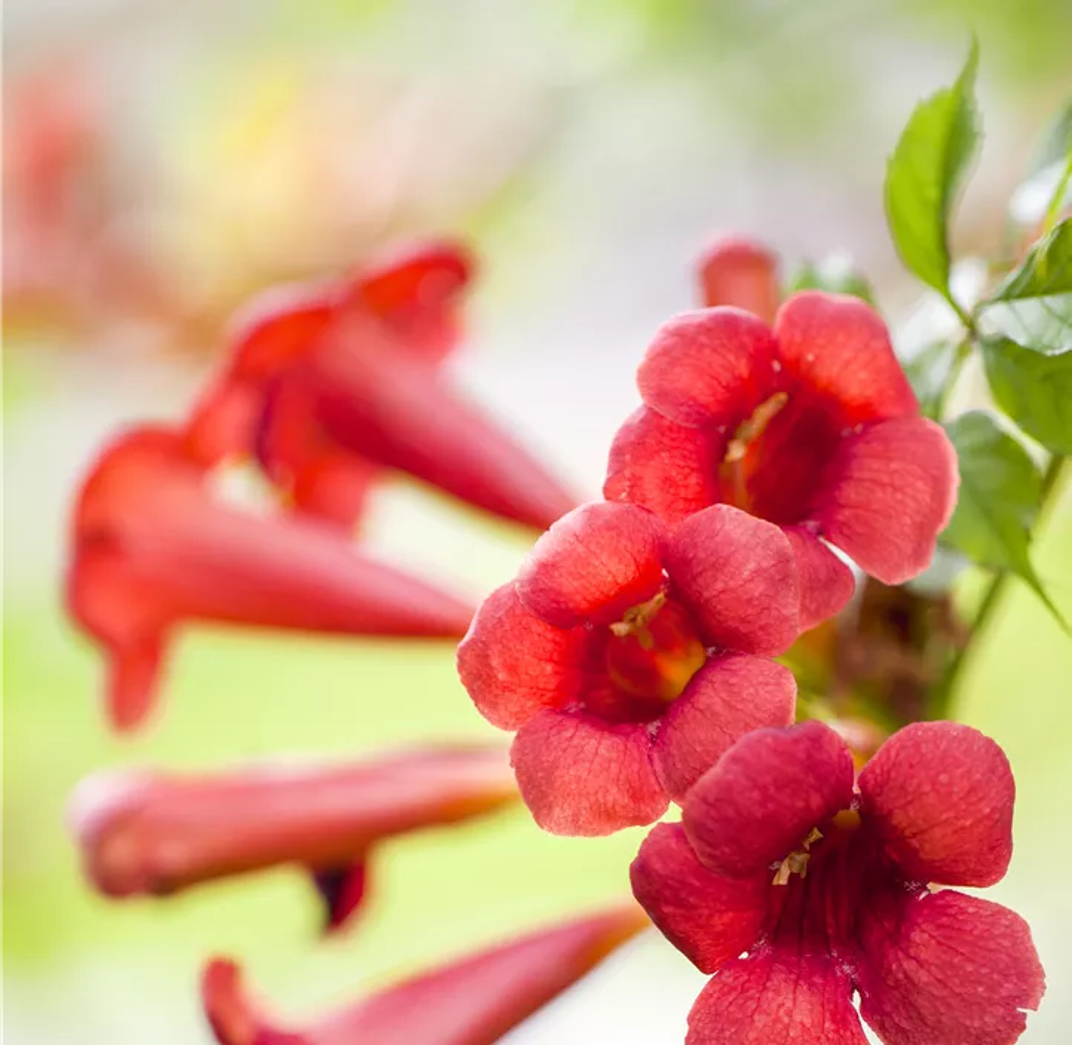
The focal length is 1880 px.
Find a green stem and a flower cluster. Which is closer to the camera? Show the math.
Green stem: pixel (988, 603), depth ≈ 26.2 cm
Flower cluster: pixel (581, 662), depth ≈ 21.4 cm
Compare the depths: 21.4 < 26.2
Closer: flower cluster
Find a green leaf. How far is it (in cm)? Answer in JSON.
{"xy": [933, 175], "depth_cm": 23.5}
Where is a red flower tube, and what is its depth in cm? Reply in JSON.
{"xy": [275, 818], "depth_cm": 29.2}
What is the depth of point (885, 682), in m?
0.274
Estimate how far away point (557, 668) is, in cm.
21.1
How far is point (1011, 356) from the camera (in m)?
0.223
